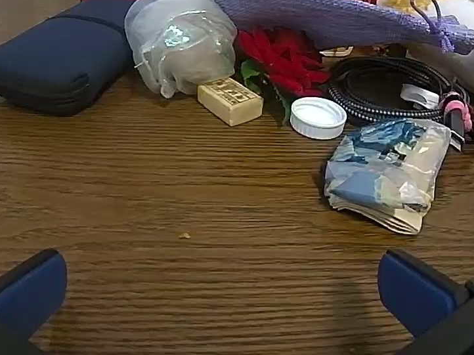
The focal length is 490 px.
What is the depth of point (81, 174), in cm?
21.2
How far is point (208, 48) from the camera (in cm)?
25.4
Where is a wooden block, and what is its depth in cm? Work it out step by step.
Position in the image: (230, 100)
Edges: (203, 84), (255, 118)
Apparent span = √((255 - 203)² + (118 - 84)²) = 62 px
True span ≈ 3.4 cm
Distance = focal length · true span / apparent span = 490 · 3.4 / 62 = 26.9 cm
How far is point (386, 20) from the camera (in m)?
0.22
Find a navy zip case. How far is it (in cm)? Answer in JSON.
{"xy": [50, 64], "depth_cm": 24.6}
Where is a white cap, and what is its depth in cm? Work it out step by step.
Position in the image: (318, 117)
Edges: (290, 114), (345, 123)
Apparent span = √((345 - 290)² + (123 - 114)²) = 56 px
True span ≈ 3.0 cm
Distance = focal length · true span / apparent span = 490 · 3.0 / 56 = 26.2 cm
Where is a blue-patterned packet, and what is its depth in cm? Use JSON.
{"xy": [385, 172], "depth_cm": 20.1}
